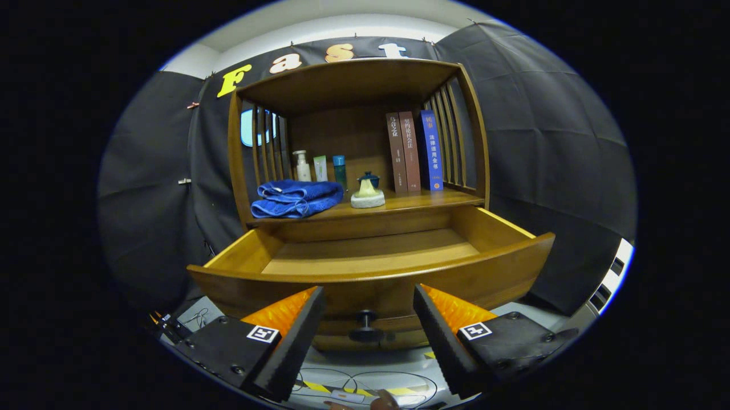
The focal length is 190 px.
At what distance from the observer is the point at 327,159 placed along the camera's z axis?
0.652m

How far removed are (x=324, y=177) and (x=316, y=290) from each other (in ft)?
1.655

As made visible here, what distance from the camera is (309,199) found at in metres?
0.373

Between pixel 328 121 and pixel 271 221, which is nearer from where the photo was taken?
pixel 271 221

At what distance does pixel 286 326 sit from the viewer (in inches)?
3.02

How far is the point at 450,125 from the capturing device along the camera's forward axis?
42.7 cm

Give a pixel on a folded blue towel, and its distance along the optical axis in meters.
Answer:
[297, 200], 0.364 meters

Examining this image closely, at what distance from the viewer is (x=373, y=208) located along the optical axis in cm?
36.8

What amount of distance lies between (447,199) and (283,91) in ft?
1.729

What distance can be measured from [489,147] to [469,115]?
1.959 feet

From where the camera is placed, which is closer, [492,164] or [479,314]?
[479,314]

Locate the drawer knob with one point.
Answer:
(365, 326)

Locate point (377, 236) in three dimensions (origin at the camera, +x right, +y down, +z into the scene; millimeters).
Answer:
(22, 72, 485)

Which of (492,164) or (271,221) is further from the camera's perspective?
(492,164)

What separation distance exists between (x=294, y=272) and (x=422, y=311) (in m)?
0.319

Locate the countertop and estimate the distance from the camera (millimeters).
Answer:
(422, 201), 385 millimeters

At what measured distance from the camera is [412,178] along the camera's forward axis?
510 mm

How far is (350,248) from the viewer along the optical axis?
17.25 inches

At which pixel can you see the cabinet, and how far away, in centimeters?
(359, 143), 63.4 centimeters

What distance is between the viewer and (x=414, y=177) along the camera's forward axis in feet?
1.665

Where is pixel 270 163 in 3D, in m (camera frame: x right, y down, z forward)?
(-0.300, -0.172, 0.490)
